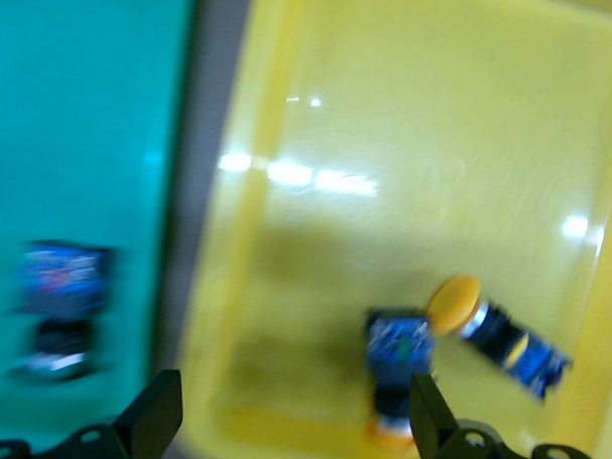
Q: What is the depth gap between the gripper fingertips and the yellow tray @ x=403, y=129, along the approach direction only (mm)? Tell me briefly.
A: About 87 millimeters along the axis.
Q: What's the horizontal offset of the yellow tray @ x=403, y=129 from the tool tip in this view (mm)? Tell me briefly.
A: Roughly 59 millimeters right for the yellow tray @ x=403, y=129.
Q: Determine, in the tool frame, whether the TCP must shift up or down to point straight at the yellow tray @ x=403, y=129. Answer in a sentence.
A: In the gripper's own frame, pointing straight at the yellow tray @ x=403, y=129 requires the gripper to move up.
